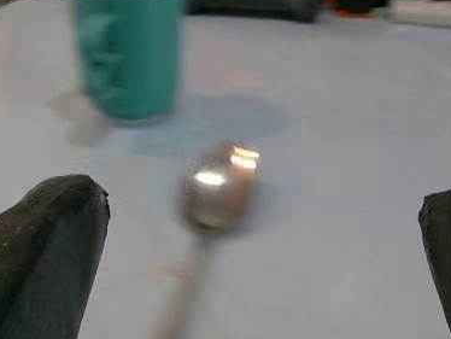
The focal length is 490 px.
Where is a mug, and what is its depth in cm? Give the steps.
Location: (126, 13)
Edges: (78, 47), (180, 47)
Size in pixels = 180 - 78 = 102 px
Physical size ≈ 6.9 cm
Distance = focal length · physical size / size in pixels = 490 · 6.9 / 102 = 33.1 cm
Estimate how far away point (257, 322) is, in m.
0.205
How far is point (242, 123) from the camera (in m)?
0.374
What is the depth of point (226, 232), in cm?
25.6
